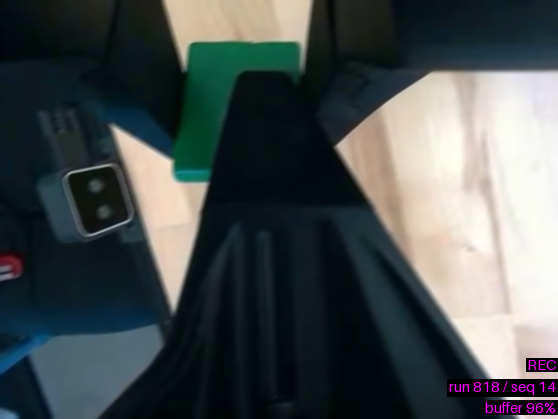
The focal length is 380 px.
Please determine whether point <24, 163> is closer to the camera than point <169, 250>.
No.
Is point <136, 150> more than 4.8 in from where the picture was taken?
Yes.
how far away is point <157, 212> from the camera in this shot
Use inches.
Roughly 10.8 in from the viewpoint.
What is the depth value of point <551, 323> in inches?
Roughly 8.2 in.
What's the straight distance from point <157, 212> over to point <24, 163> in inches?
About 17.7 in, straight-line.
